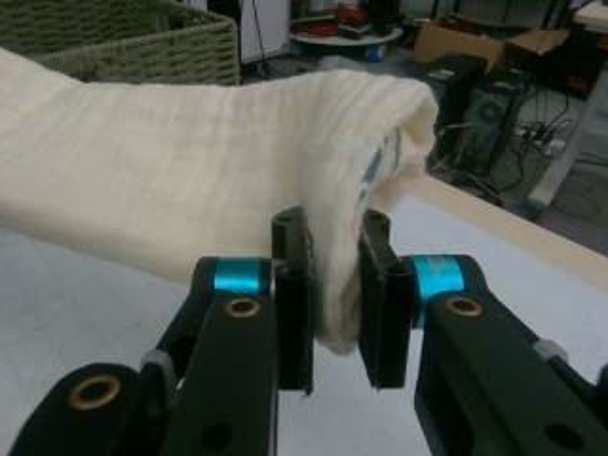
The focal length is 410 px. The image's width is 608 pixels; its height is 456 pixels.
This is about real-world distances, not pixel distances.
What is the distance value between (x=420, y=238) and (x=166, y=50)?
0.940ft

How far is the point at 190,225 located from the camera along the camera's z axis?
0.121 meters

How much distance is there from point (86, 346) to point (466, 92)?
172.2 cm

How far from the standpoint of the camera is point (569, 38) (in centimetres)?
233.1

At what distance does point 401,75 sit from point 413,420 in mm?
2686

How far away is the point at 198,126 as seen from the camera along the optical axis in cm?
13.4

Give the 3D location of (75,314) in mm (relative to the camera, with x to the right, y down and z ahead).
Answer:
(-154, 58, 269)

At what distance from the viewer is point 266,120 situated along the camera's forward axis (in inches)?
4.93

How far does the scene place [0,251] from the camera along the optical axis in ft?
1.014

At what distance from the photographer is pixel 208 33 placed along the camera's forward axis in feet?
1.313

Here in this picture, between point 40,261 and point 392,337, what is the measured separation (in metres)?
0.313

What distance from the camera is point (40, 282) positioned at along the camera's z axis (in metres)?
0.288

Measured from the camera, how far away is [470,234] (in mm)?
357

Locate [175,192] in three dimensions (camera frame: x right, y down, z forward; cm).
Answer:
(-4.0, -1.1, 12.6)

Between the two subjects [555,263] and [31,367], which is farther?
[555,263]

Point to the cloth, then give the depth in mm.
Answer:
(149,171), 130 mm

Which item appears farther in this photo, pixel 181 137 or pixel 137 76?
pixel 137 76

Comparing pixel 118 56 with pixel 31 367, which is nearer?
pixel 31 367
